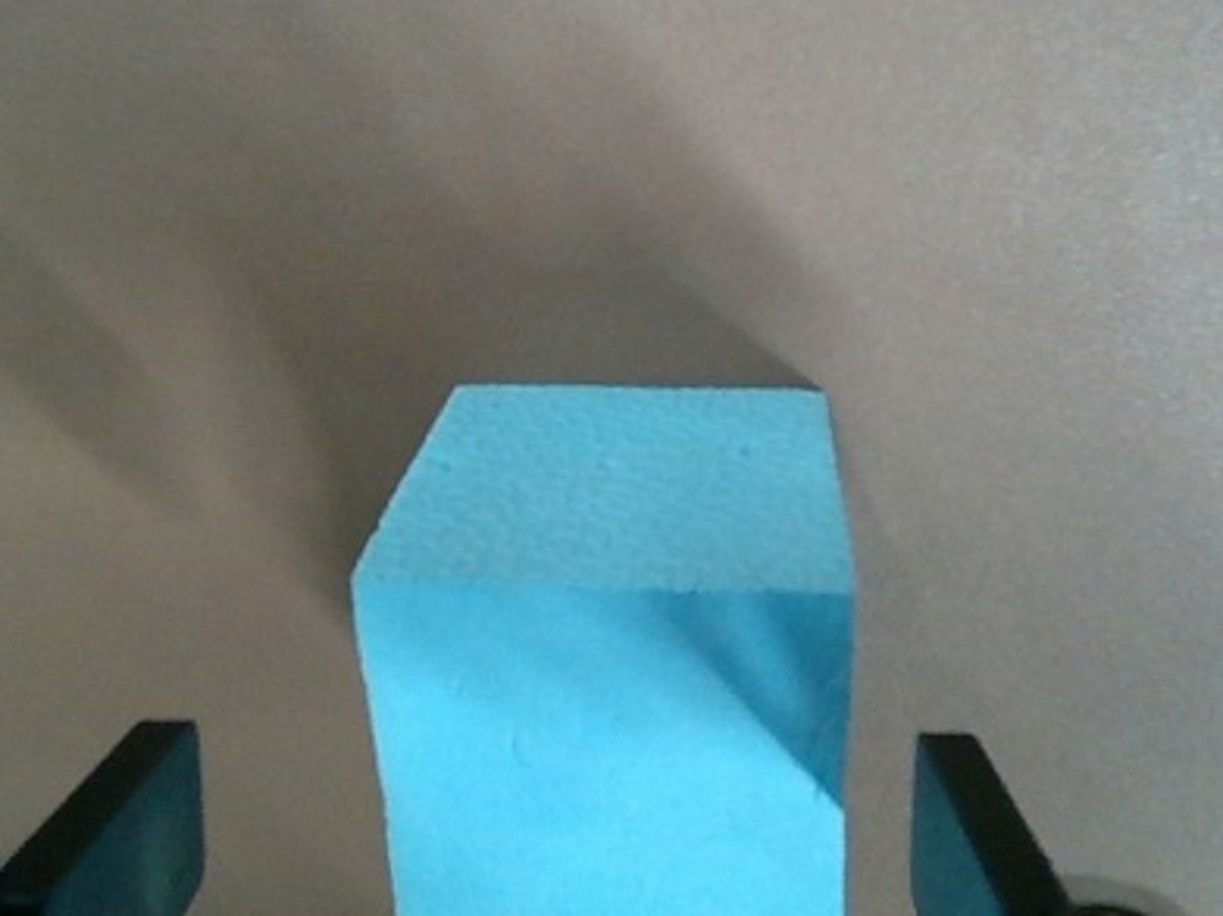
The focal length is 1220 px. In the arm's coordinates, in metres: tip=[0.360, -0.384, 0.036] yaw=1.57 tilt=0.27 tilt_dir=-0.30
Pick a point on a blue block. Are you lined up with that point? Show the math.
Blue block: at (608, 573)
Spot straight below the gripper: (559, 793)
Gap right in the image ≈ 0.008 m
Gap up in the image ≈ 0.041 m
Image right, in the arm's axes = (cos(yaw), sin(yaw)) = (cos(1.57), sin(1.57)) = (0.001, 1.000)
Image up, in the arm's axes = (-sin(yaw), cos(yaw)) = (-1.000, 0.001)
Move = gap right × image right + gap up × image up = 0.008 × (0.001, 1.000) + 0.041 × (-1.000, 0.001) = (-0.041, 0.008) m
New position = tip + move = (0.360, -0.384) + (-0.041, 0.008) = (0.319, -0.376) m
Length of the move = √((-0.041)² + 0.008²) = 0.042 m
Lined up (within 0.02 m)? 0.042 ≥ 0.02, so no
